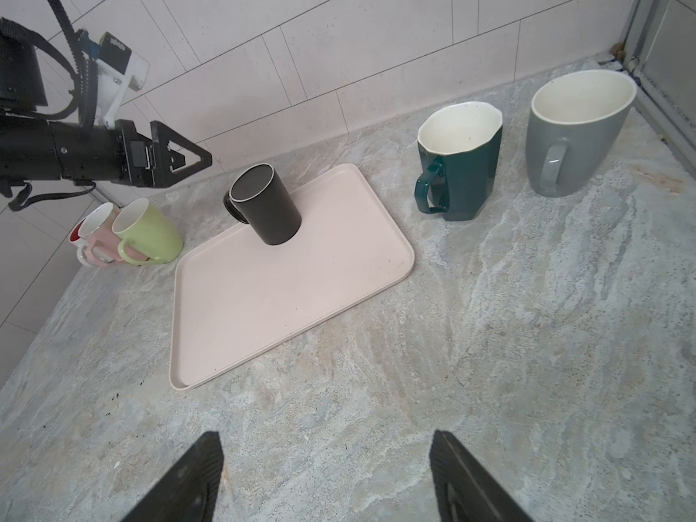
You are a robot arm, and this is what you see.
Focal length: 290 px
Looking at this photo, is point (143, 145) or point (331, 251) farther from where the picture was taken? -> point (331, 251)
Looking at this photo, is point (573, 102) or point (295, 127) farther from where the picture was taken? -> point (295, 127)
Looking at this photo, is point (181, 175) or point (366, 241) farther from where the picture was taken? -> point (366, 241)
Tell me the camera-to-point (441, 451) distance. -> 8.3 centimetres
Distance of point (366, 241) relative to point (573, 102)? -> 27.1 centimetres
